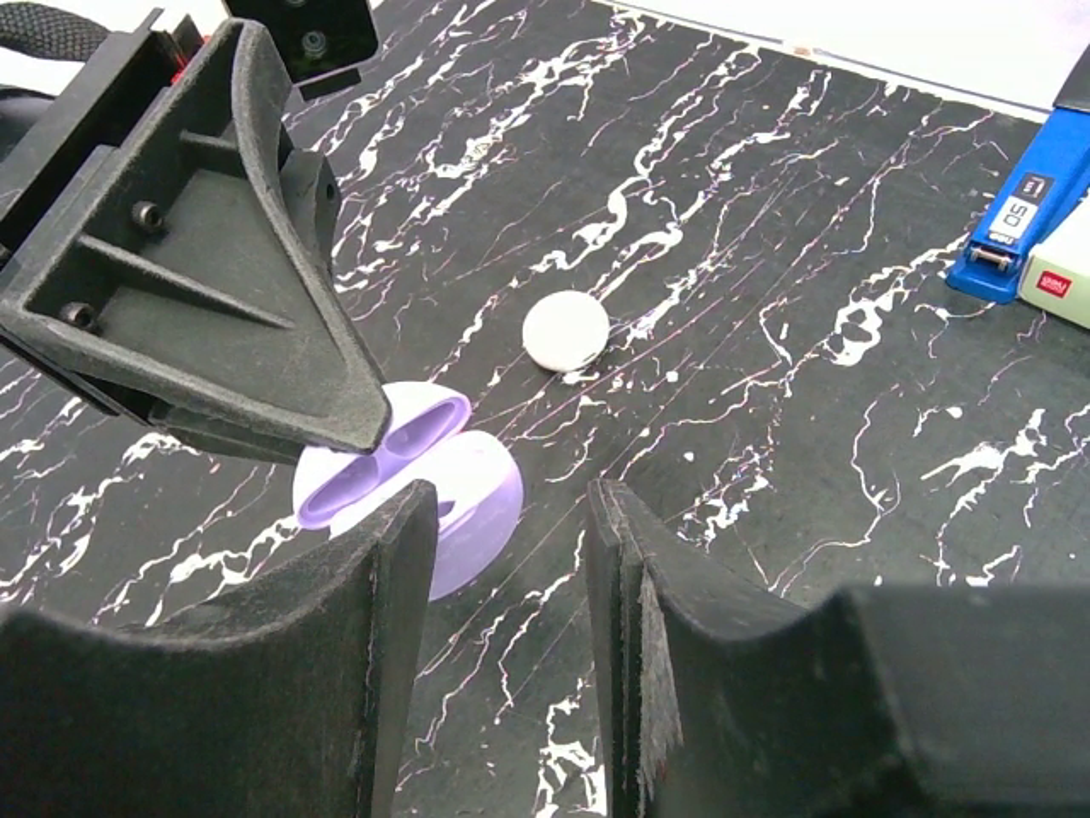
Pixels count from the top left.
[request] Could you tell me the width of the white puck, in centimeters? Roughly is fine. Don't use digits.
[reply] Five centimetres
